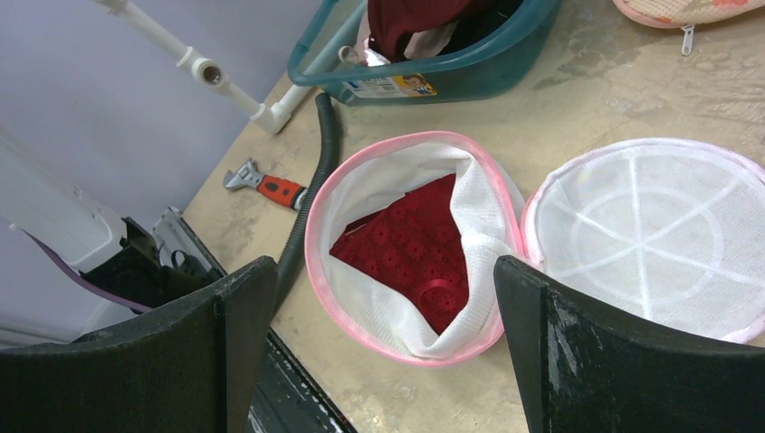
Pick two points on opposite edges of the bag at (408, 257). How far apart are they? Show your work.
Real size ~ 16.2 cm
Opposite edges: (388, 356), (434, 132)
Apparent size = sqrt((434 - 388)**2 + (356 - 132)**2) = 229 px
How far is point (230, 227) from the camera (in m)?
0.604
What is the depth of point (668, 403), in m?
0.058
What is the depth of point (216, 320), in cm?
9.7
